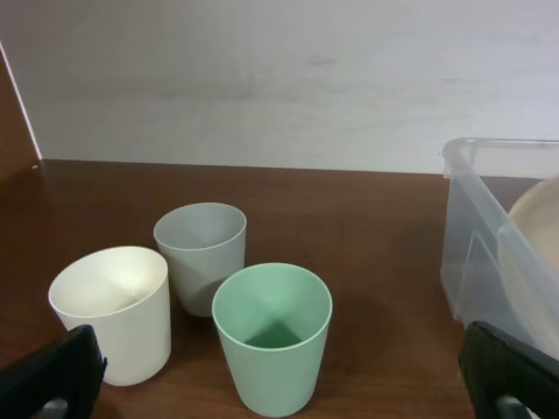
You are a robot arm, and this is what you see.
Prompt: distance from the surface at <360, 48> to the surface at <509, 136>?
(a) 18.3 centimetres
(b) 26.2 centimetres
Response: b

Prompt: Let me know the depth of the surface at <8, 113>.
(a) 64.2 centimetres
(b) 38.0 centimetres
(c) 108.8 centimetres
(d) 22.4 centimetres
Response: a

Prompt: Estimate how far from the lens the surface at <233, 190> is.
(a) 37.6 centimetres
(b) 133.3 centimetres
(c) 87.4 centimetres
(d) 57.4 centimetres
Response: d

